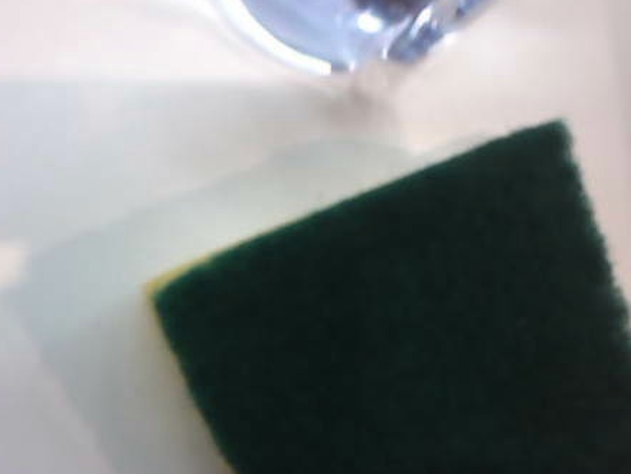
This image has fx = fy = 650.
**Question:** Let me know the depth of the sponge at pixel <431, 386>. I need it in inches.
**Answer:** 4.2in

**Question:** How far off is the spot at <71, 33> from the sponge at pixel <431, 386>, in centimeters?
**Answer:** 8.4cm

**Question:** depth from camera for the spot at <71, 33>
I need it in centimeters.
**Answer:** 11.2cm

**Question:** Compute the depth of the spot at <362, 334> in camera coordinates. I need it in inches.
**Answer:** 4.1in

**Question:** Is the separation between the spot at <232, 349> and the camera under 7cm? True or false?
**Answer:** False

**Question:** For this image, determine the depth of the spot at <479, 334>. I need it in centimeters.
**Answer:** 11.1cm

